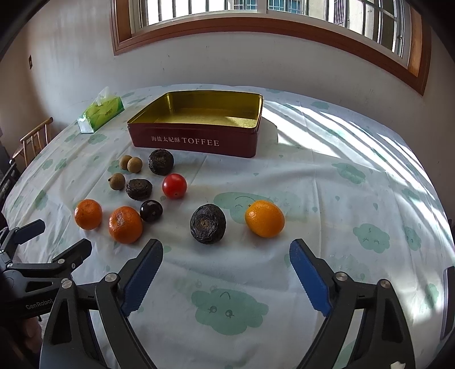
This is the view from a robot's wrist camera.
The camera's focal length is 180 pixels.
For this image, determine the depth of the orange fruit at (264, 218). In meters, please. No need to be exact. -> I'd estimate 0.16 m.
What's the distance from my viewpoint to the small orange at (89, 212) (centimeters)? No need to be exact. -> It's roughly 17 cm from the lens.
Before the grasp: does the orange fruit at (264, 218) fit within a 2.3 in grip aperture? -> Yes
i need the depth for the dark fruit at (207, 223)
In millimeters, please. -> Around 166 mm.
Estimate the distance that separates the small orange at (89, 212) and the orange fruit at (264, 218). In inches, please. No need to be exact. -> Close to 8 in.
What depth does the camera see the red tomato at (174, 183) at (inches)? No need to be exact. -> Approximately 8 in.
